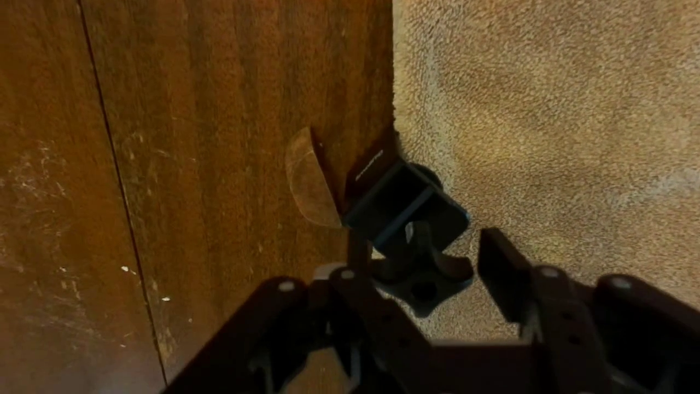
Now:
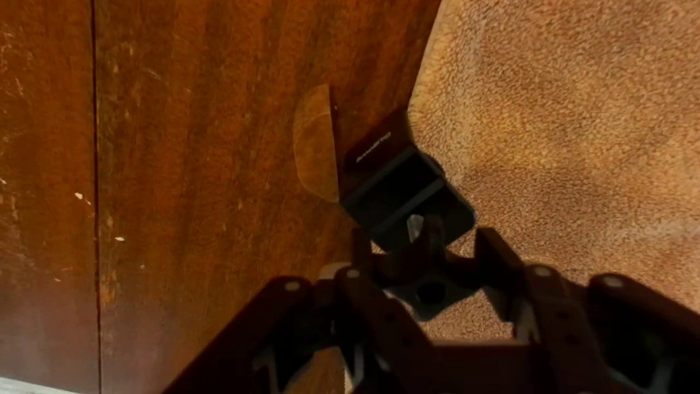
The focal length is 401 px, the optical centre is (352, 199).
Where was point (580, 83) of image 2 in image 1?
[535, 70]
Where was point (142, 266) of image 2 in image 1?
[190, 319]
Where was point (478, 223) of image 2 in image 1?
[478, 219]
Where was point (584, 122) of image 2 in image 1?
[551, 104]
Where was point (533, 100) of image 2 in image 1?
[496, 96]
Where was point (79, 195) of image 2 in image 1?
[125, 268]
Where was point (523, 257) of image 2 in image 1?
[532, 243]
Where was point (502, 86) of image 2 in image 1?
[463, 90]
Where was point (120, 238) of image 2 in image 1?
[166, 299]
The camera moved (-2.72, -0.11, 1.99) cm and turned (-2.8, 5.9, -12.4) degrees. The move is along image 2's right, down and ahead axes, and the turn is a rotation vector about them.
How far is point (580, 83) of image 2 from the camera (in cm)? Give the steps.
Same point in image 1: (535, 70)
Lens distortion: small
Without the rotation = (535, 70) rotated by (2.8, -5.9, 12.4) degrees = (514, 91)
Parallax in x = 514 - 580 = -66 px
Pixels from centre = 514 - 352 = 162 px
Depth = (focal length · move right - pixels from centre · move ahead) / parallax = (401 · (-2.72) - 162 · 1.99) / (-66) = (-1090.72 - 322.38) / (-66) = -1413.1 / (-66) = 21.4 cm
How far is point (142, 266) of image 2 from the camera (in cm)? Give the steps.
Same point in image 1: (190, 319)
Lens distortion: small
Without the rotation = (190, 319) rotated by (2.8, -5.9, 12.4) degrees = (121, 260)
Parallax in x = 121 - 142 = -21 px
Pixels from centre = 121 - 352 = -231 px
Depth = (focal length · move right - pixels from centre · move ahead) / parallax = (401 · (-2.72) - (-231) · 1.99) / (-21) = (-1090.72 - (-459.69)) / (-21) = -631.03 / (-21) = 30.0 cm
